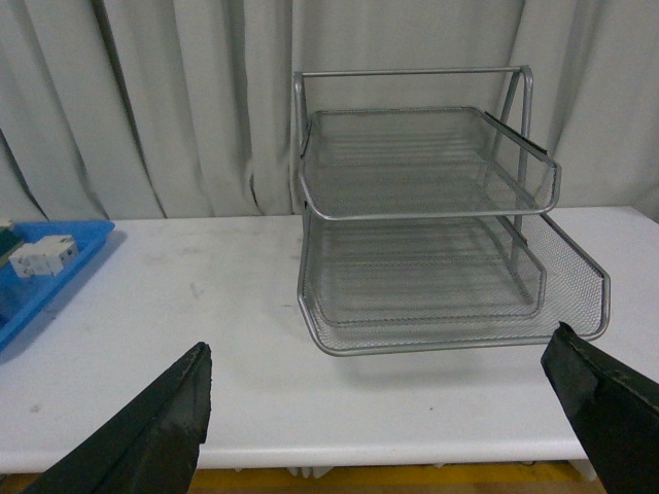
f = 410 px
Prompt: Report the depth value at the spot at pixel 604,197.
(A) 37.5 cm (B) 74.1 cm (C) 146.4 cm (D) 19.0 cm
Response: B

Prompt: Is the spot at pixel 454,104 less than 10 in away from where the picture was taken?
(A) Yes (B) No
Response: B

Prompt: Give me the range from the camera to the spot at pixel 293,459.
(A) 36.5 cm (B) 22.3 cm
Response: A

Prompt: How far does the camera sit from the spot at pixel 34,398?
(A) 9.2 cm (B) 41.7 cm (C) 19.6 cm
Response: B

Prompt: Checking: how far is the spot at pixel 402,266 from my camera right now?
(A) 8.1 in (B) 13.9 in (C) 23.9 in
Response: C

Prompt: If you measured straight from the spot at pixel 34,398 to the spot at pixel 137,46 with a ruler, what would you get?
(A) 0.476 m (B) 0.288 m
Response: A

